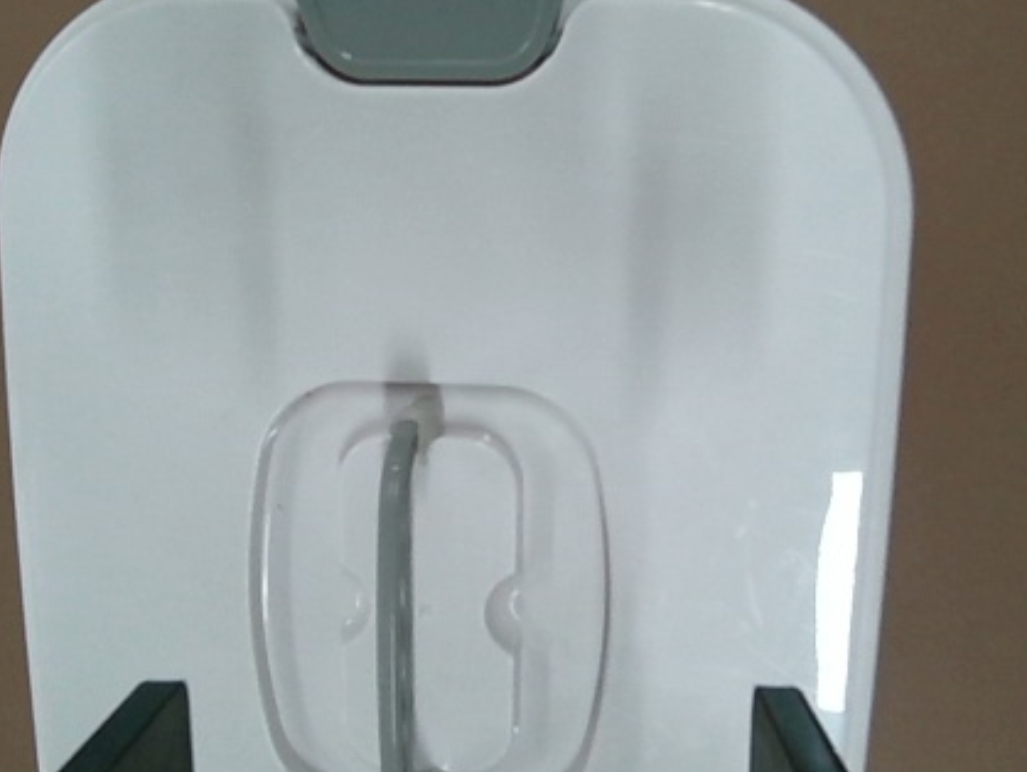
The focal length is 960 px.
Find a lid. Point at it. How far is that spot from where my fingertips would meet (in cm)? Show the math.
Where the fingertips would meet: pixel (471, 737), depth: about 16.4 cm
Lid: pixel (229, 269), depth: about 24.0 cm
Ahead = object depth - fingertip depth = 24.0 - 16.4 = 7.6 cm
Right of the fingertips: about -6.6 cm
Down from the fingertips: about -8.9 cm
Straight-line distance = sqrt(ahead^2 + right^2 + down^2) = sqrt(7.6^2 + (-6.6)^2 + (-8.9)^2) = 13.4 cm
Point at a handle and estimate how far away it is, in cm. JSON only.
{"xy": [404, 635], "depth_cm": 25.6}
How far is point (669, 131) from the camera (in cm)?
22.5
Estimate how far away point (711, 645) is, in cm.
25.1
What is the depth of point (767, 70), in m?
0.220
